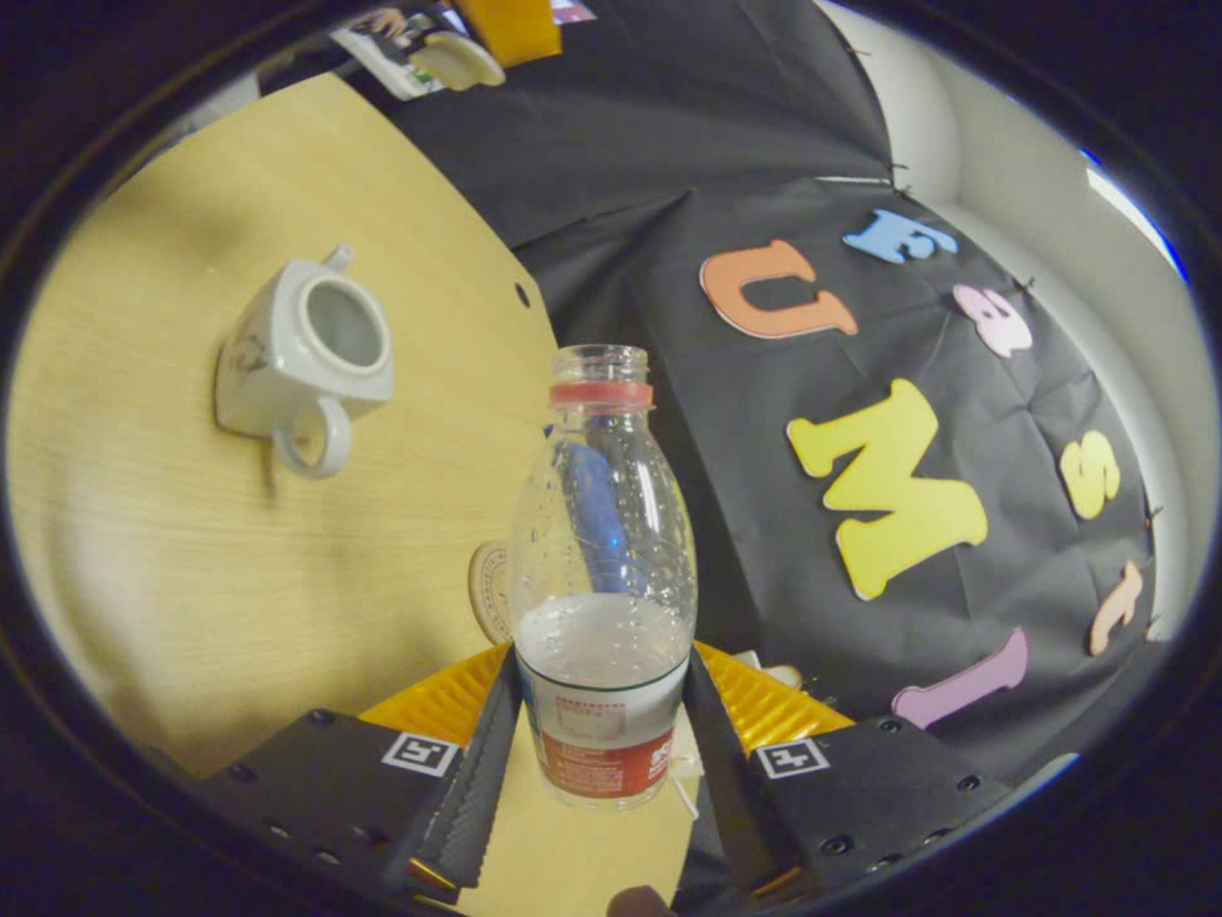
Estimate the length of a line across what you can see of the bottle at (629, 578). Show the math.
Actual size: about 5.2 cm
Endpoints: (509, 578), (695, 578)
Apparent size = 695 - 509 = 186 px
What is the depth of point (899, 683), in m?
0.450
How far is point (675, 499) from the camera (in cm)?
11.4
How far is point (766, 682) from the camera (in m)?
0.101
